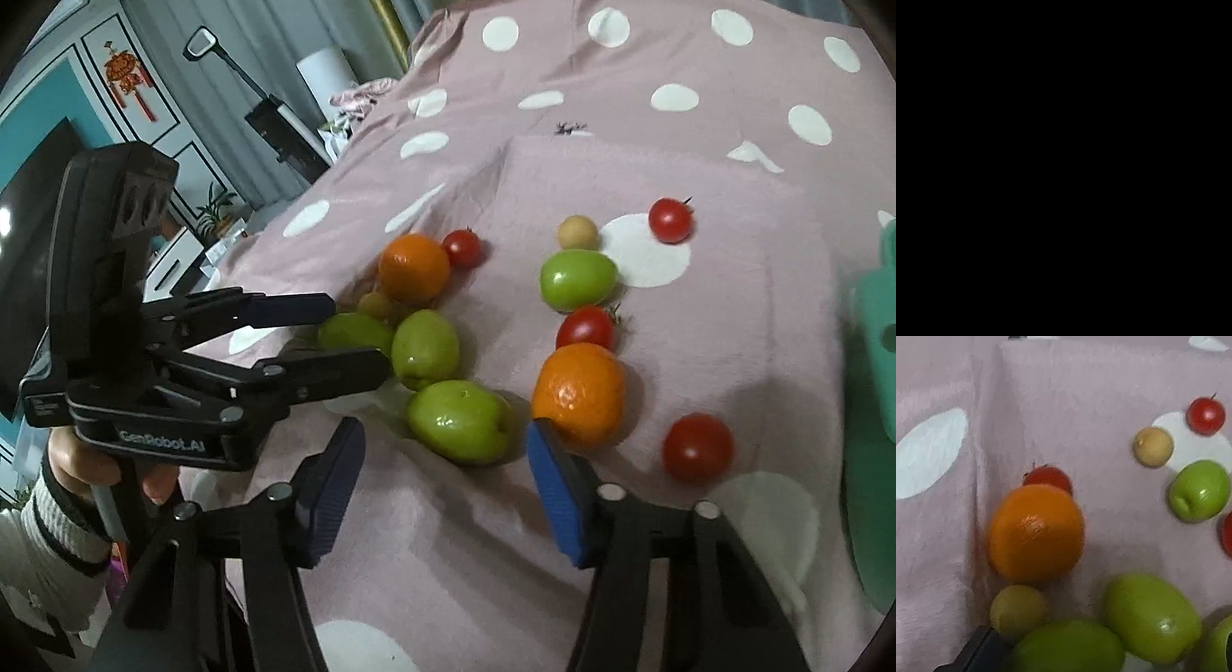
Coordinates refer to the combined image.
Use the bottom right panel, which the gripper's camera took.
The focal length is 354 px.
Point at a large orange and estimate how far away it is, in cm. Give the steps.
Position in the image: (1036, 531)
Edges: (1033, 586), (1038, 483)
Span in the image = sqrt((1038 - 1033)^2 + (586 - 483)^2) = 103 px
Actual span: about 4.5 cm
Distance from the camera = focal length * actual span / span in the image = 354 * 4.5 / 103 = 15.5 cm
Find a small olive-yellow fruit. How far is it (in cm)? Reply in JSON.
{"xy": [1019, 612], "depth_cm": 13.7}
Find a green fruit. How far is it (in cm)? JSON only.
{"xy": [1063, 666], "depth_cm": 11.5}
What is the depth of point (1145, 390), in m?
0.27
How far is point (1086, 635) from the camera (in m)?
0.13
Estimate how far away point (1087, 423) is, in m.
0.24
